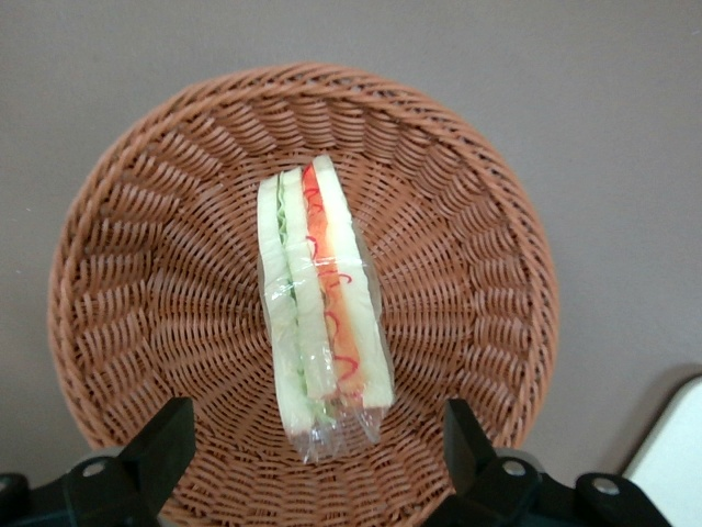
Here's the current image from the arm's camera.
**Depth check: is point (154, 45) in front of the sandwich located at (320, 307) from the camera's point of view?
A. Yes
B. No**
B. No

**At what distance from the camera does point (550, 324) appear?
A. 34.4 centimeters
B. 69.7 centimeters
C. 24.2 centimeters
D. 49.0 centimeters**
C. 24.2 centimeters

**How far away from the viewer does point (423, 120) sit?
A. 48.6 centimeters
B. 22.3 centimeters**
B. 22.3 centimeters

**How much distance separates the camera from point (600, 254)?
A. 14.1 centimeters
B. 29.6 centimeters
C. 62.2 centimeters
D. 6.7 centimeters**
B. 29.6 centimeters

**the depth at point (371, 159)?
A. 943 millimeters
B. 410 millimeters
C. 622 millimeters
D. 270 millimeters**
D. 270 millimeters

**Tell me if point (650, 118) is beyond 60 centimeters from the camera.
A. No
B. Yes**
A. No

